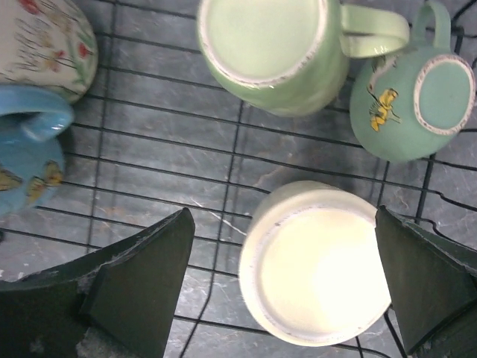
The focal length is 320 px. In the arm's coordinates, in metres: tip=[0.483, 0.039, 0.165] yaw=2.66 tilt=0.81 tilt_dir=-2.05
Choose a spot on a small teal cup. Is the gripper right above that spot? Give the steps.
Small teal cup: pixel (4, 147)
Going straight down, the gripper lands at: (284, 203)
Gap right in the image ≈ -0.190 m
Gap up in the image ≈ 0.034 m
Image right, in the arm's axes = (cos(yaw), sin(yaw)) = (cos(2.66), sin(2.66)) = (-0.886, 0.463)
Image up, in the arm's axes = (-sin(yaw), cos(yaw)) = (-0.463, -0.886)
Move = gap right * image right + gap up * image up = -0.190 * (-0.886, 0.463) + 0.034 * (-0.463, -0.886) = (0.153, -0.118) m
Goal = tip + move = (0.483, 0.039) + (0.153, -0.118) = (0.636, -0.079) m
Length of the move = sqrt(0.153^2 + (-0.118)^2) = 0.193 m
Lined up (within 0.02 m)? 0.193 >= 0.02, so no
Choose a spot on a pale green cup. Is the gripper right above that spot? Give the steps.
Pale green cup: pixel (412, 97)
Going straight down, the gripper lands at: (284, 203)
Gap right in the image ≈ 0.082 m
Gap up in the image ≈ 0.064 m
Image right, in the arm's axes = (cos(yaw), sin(yaw)) = (cos(2.66), sin(2.66)) = (-0.886, 0.463)
Image up, in the arm's axes = (-sin(yaw), cos(yaw)) = (-0.463, -0.886)
Move = gap right * image right + gap up * image up = 0.082 * (-0.886, 0.463) + 0.064 * (-0.463, -0.886) = (-0.102, -0.019) m
Goal = tip + move = (0.483, 0.039) + (-0.102, -0.019) = (0.381, 0.020) m
Length of the move = sqrt((-0.102)^2 + (-0.019)^2) = 0.104 m
Lined up (within 0.02 m)? 0.104 >= 0.02, so no
